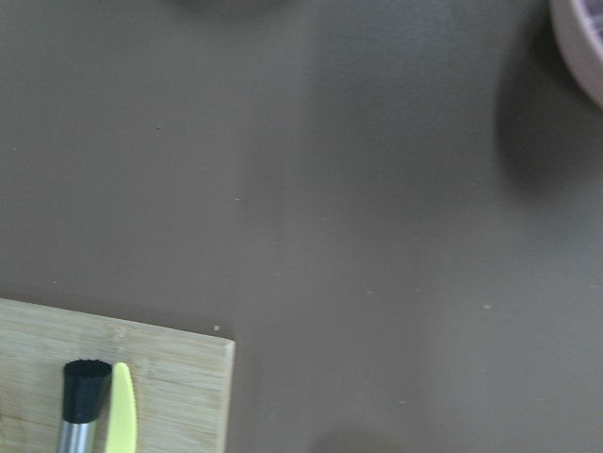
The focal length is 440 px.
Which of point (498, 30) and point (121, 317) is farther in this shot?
point (121, 317)

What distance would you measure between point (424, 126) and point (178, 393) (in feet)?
0.853

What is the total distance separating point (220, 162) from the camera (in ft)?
1.088

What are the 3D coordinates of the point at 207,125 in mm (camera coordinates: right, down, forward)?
(-73, -77, 334)

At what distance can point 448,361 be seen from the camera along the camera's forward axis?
0.301 metres

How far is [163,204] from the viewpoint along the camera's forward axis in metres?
0.340

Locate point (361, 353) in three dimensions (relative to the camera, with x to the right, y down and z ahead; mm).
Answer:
(42, 92, 311)

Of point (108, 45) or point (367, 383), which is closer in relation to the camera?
point (367, 383)

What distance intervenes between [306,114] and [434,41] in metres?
0.103

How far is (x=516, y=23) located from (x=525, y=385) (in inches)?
9.64

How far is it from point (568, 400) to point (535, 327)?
5.2cm

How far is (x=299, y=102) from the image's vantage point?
32.1cm

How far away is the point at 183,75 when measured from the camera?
0.338m

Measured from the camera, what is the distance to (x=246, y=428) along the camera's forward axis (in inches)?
12.82

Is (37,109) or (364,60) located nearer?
(364,60)

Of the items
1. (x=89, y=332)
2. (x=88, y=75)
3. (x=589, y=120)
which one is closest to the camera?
(x=589, y=120)

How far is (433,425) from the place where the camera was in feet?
0.990

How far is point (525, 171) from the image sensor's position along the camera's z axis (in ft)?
0.963

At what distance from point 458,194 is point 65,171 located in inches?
12.08

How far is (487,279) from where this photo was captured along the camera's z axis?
29.7 centimetres

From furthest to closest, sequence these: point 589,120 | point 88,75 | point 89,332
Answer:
point 88,75, point 89,332, point 589,120

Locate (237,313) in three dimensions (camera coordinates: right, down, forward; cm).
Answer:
(-4.9, 6.7, 32.8)

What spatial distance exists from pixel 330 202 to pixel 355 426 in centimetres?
16.1
